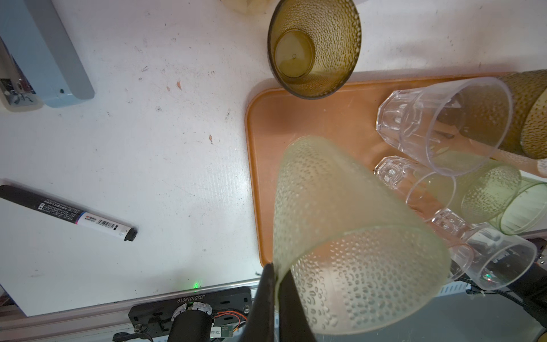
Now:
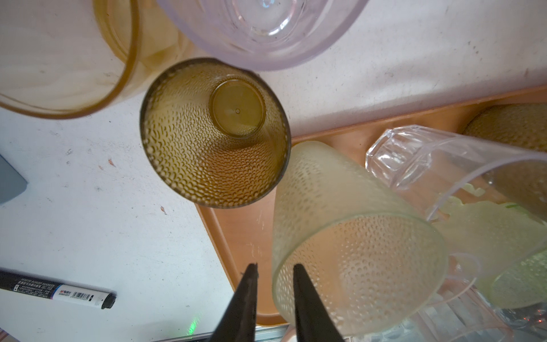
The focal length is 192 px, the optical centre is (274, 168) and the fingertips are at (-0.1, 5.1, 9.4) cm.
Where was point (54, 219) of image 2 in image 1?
[106, 135]
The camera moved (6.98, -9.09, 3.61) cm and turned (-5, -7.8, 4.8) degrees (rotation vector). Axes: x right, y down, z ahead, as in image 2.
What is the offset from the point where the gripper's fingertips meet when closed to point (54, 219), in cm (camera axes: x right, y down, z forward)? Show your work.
In image 1: (106, 135)
Lens distortion: small
Without the rotation = (106, 135) rotated by (5, 7.8, -4.8) degrees = (143, 134)
Parallax in x = 143 - 54 = 89 px
Pixels from centre = 143 - 274 = -131 px
Depth = (focal length * move right - pixels from centre * move ahead) / parallax = (192 * 6.98 - (-131) * 3.61) / 89 = (1340.16 - (-472.91)) / 89 = 1813.07 / 89 = 20.4 cm
Right of the camera ≈ -23.5 cm
Down from the camera ≈ 5.1 cm
Offset = (right, down, depth) - fingertips = (-23.5, 5.1, 20.4) - (-0.1, 5.1, 9.4) = (-23.4, 0.0, 11.0) cm
Would closing now pinch that exact spot? no
